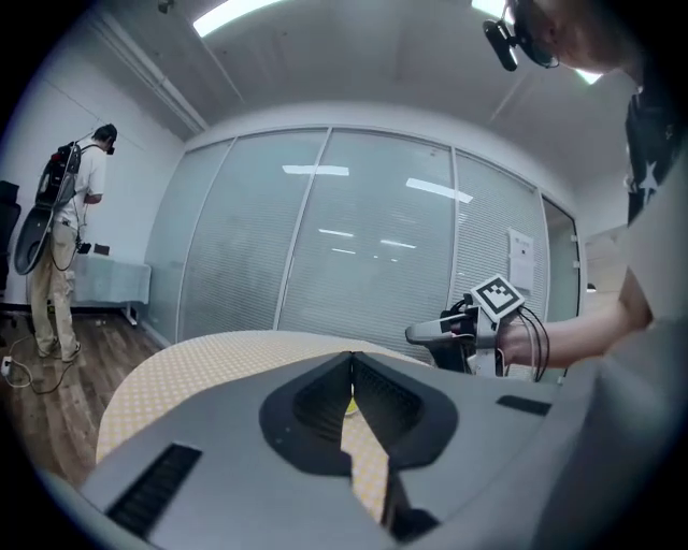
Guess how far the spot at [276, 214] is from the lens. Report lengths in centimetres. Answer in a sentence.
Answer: The picture puts the spot at [276, 214] at a depth of 109.6cm.
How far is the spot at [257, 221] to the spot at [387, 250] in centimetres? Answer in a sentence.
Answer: As the crow flies, the spot at [257, 221] to the spot at [387, 250] is 96.8cm.
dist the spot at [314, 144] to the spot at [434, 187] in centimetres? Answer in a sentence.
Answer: The distance from the spot at [314, 144] to the spot at [434, 187] is 104.2cm.
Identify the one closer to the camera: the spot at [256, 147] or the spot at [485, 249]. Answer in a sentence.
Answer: From the camera's viewpoint, the closer of the spot at [256, 147] and the spot at [485, 249] is the spot at [485, 249].
